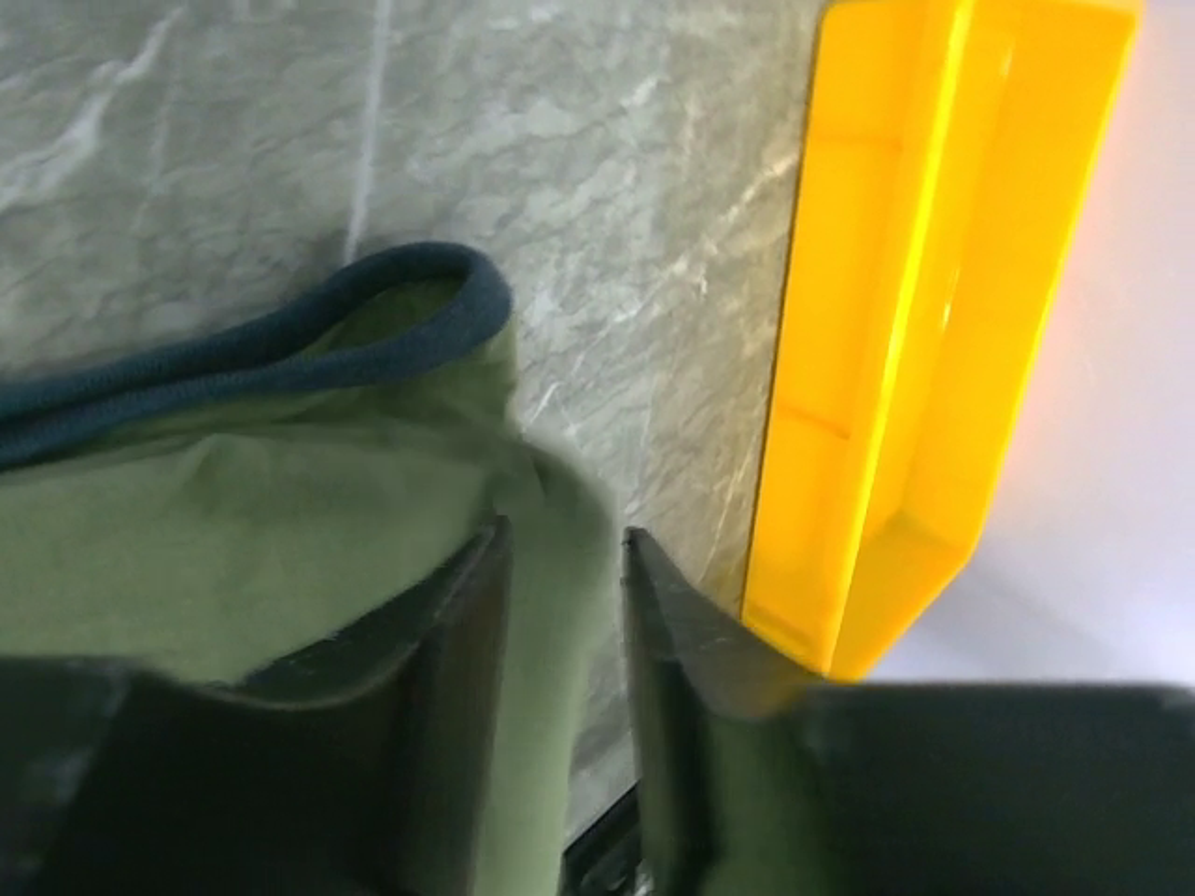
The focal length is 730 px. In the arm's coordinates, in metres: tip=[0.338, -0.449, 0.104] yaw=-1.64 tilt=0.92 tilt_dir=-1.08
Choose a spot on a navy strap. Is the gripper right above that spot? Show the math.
Navy strap: at (51, 415)
Spot straight below the gripper: (385, 445)
Error right in the picture ≈ -0.065 m
Error up in the picture ≈ 0.023 m
Picture right, in the arm's axes = (cos(yaw), sin(yaw)) = (cos(-1.64), sin(-1.64)) = (-0.069, -0.998)
Picture up, in the arm's axes = (-sin(yaw), cos(yaw)) = (0.998, -0.069)
Move = error right × picture right + error up × picture up = -0.065 × (-0.069, -0.998) + 0.023 × (0.998, -0.069) = (0.027, 0.063) m
Target = tip + move = (0.338, -0.449) + (0.027, 0.063) = (0.365, -0.386) m
Distance to move = √(0.027² + 0.063²) = 0.069 m
Lined up (within 0.02 m)? 0.069 ≥ 0.02, so no
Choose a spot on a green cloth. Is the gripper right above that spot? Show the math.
Green cloth: at (213, 536)
Spot straight below the gripper: (385, 445)
Error right in the picture ≈ -0.043 m
Error up in the picture ≈ -0.012 m
Picture right, in the arm's axes = (cos(yaw), sin(yaw)) = (cos(-1.64), sin(-1.64)) = (-0.069, -0.998)
Picture up, in the arm's axes = (-sin(yaw), cos(yaw)) = (0.998, -0.069)
Move = error right × picture right + error up × picture up = -0.043 × (-0.069, -0.998) + (-0.012) × (0.998, -0.069) = (-0.009, 0.044) m
Target = tip + move = (0.338, -0.449) + (-0.009, 0.044) = (0.329, -0.405) m
Distance to move = √((-0.009)² + 0.044²) = 0.045 m
Lined up (within 0.02 m)? 0.045 ≥ 0.02, so no
